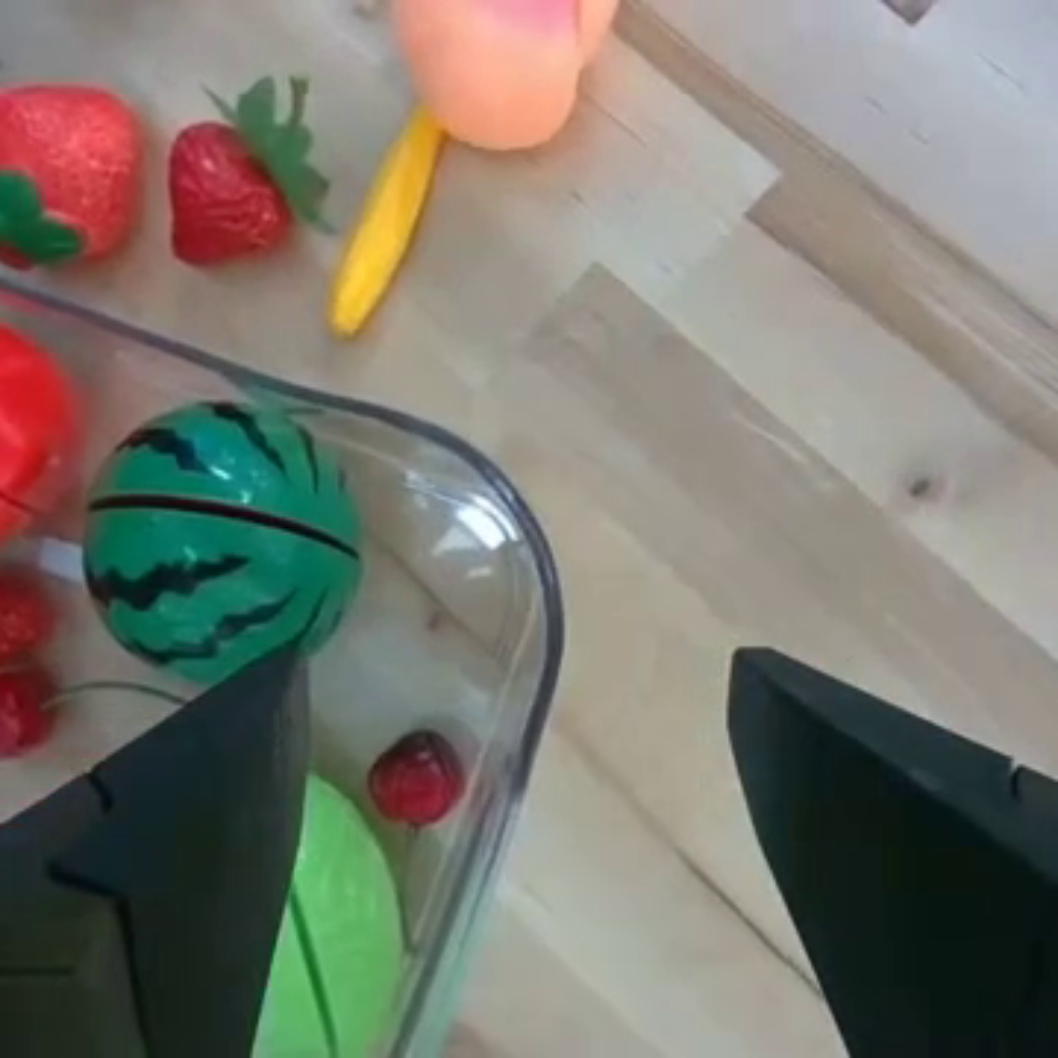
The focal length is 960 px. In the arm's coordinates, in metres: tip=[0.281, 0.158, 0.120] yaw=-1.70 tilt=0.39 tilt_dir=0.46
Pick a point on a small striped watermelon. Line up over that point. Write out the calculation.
Small striped watermelon: at (218, 509)
Going straight down, the gripper lands at: (618, 583)
Gap right in the picture ≈ -0.075 m
Gap up in the picture ≈ 0.018 m
Picture right, in the arm's axes = (cos(yaw), sin(yaw)) = (cos(-1.70), sin(-1.70)) = (-0.129, -0.992)
Picture up, in the arm's axes = (-sin(yaw), cos(yaw)) = (0.992, -0.129)
Move = gap right × picture right + gap up × picture up = -0.075 × (-0.129, -0.992) + 0.018 × (0.992, -0.129) = (0.028, 0.072) m
Goal = tip + move = (0.281, 0.158) + (0.028, 0.072) = (0.309, 0.230) m
Distance to move = √(0.028² + 0.072²) = 0.077 m
Already lined up (within 0.02 m)? 0.077 ≥ 0.02, so no
